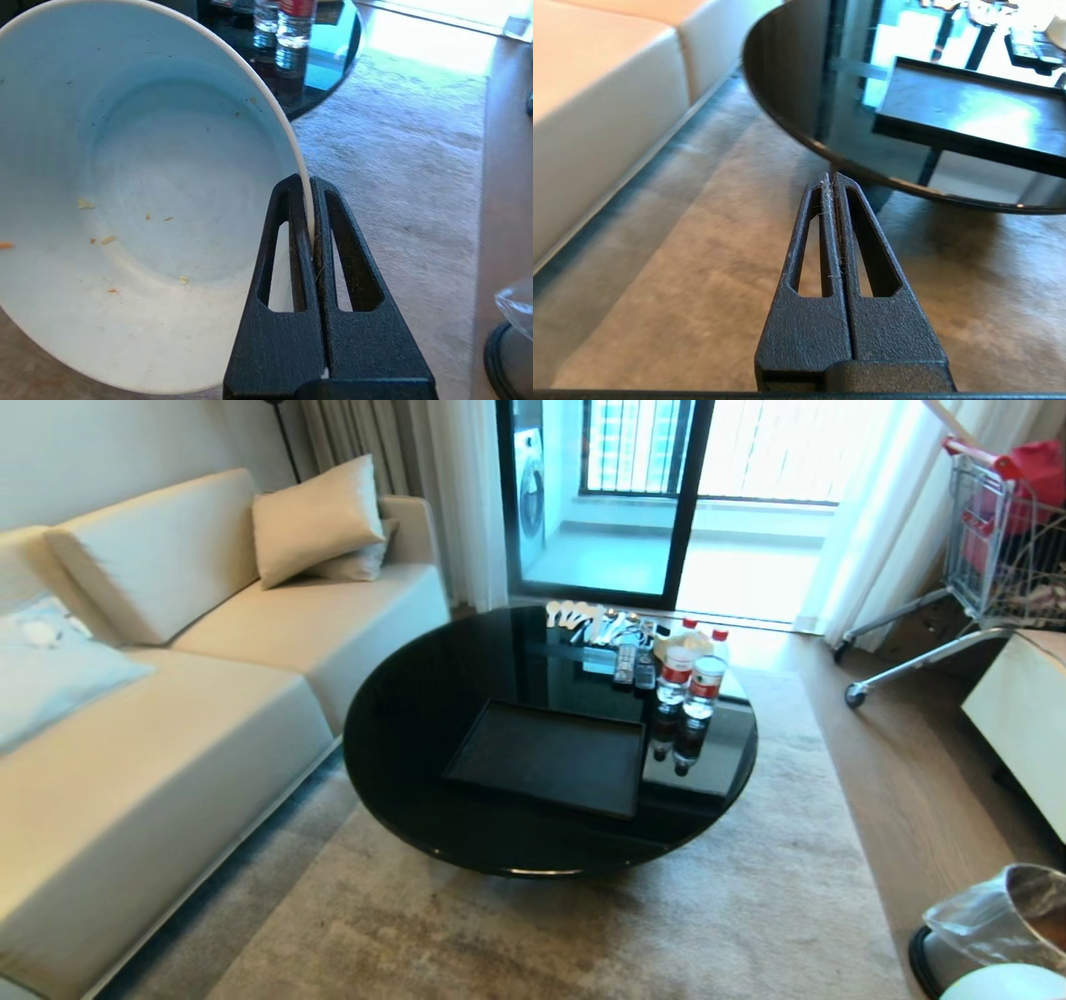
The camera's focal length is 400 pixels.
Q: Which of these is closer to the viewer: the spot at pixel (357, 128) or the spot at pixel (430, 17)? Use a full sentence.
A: Looking at the spot at pixel (357, 128) and the spot at pixel (430, 17), the camera sits closer to the spot at pixel (357, 128).
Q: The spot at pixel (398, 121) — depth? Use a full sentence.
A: The spot at pixel (398, 121) is at a depth of 1.33 m.
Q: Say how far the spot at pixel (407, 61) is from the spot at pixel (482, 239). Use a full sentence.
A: The straight-line distance between the spot at pixel (407, 61) and the spot at pixel (482, 239) is 0.89 m.
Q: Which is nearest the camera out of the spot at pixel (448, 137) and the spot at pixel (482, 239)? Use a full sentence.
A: Comparing how far the spot at pixel (448, 137) and the spot at pixel (482, 239) are from the camera, the nearer is the spot at pixel (482, 239).
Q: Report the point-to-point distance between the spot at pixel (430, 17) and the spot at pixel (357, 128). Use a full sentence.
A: The straight-line distance between the spot at pixel (430, 17) and the spot at pixel (357, 128) is 1.03 m.
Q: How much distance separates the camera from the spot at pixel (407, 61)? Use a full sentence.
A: From where the picture was taken, the spot at pixel (407, 61) is about 1.61 m away.
